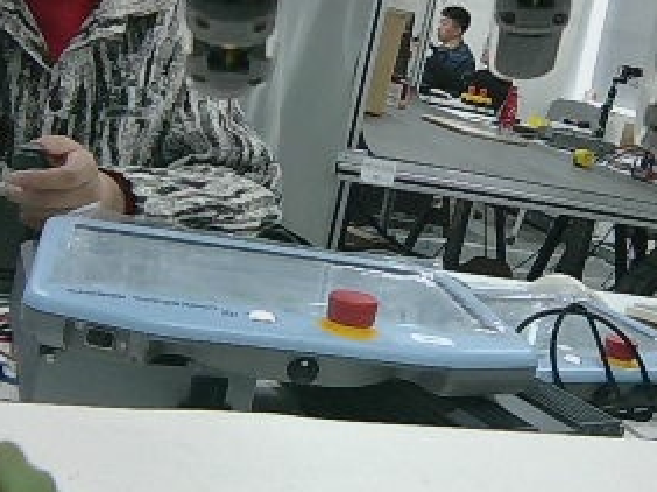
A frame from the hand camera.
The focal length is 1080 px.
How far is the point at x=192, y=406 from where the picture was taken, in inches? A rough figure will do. around 23 inches
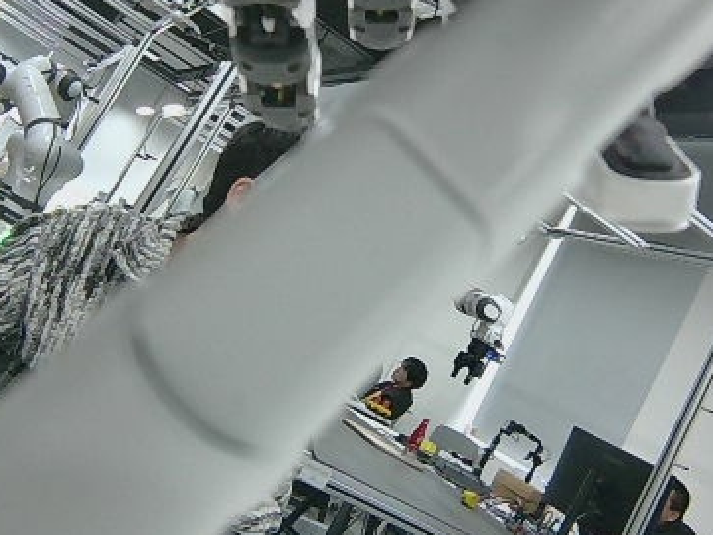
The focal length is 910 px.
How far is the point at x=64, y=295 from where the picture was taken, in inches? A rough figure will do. around 44 inches
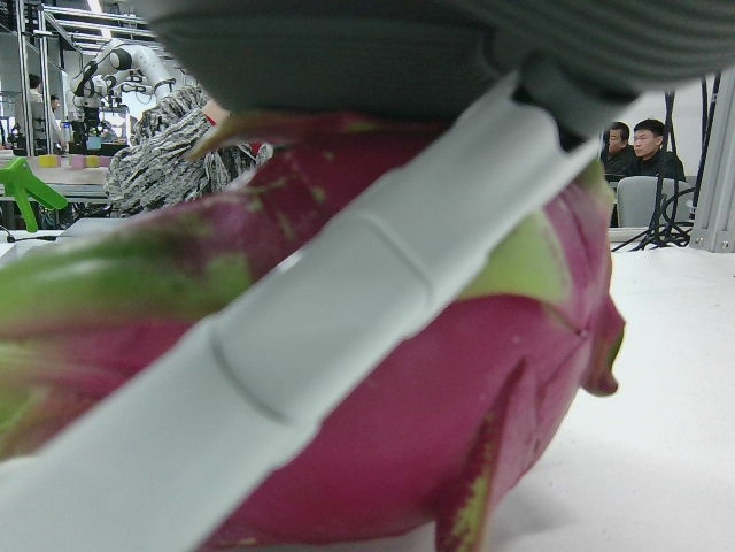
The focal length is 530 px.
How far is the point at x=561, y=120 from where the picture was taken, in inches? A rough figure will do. around 3 inches
